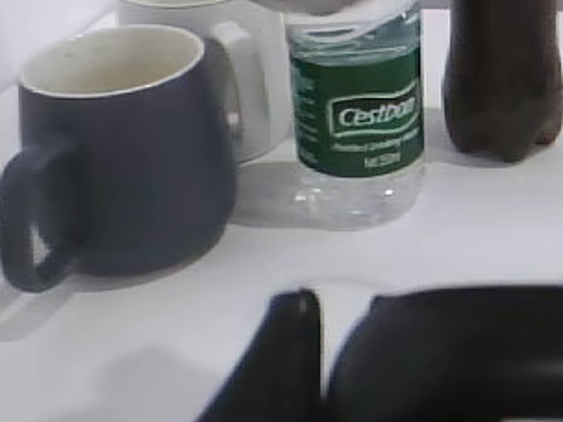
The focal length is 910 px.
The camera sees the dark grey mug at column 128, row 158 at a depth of 14.0 inches.
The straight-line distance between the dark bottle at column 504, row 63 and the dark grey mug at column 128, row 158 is 7.1 inches.
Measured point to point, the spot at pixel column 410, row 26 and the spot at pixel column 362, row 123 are 1.8 inches apart.
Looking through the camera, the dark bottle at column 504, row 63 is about 16.3 inches away.
